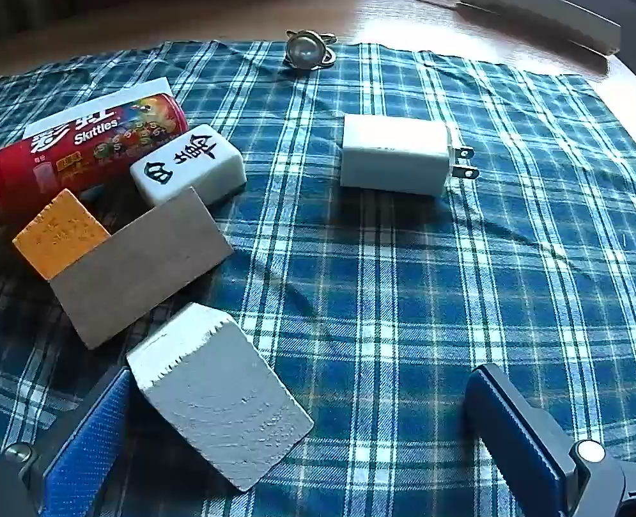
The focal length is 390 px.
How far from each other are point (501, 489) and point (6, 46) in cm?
61.3

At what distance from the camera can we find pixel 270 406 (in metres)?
0.098

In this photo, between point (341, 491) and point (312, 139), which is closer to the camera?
point (341, 491)

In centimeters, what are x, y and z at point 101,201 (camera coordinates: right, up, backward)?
(-9.7, 2.5, -15.6)

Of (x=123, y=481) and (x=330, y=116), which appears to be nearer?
(x=123, y=481)

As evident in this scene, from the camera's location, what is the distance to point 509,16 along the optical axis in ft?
1.074

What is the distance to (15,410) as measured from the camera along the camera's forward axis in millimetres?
100

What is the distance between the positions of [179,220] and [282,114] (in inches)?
3.86

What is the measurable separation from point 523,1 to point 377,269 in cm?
36.5

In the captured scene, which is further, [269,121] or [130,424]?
[269,121]

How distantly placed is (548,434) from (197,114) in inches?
8.20

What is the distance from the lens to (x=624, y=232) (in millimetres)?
152

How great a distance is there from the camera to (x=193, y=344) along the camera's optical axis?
0.294ft

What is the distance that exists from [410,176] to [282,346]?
82 millimetres

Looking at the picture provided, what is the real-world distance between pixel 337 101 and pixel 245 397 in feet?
0.542

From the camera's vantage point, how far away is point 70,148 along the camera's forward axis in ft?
0.412

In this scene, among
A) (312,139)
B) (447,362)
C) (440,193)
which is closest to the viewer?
(447,362)

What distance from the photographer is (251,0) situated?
33.1 cm

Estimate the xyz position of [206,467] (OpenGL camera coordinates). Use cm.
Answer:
(-3.1, -5.9, -9.7)

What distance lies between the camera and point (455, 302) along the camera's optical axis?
0.131 meters

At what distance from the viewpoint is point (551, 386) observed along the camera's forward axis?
0.368 ft

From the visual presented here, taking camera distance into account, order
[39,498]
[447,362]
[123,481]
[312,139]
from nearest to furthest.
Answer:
[39,498] → [123,481] → [447,362] → [312,139]

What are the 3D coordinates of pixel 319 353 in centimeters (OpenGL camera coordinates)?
(0.0, -2.9, -12.0)
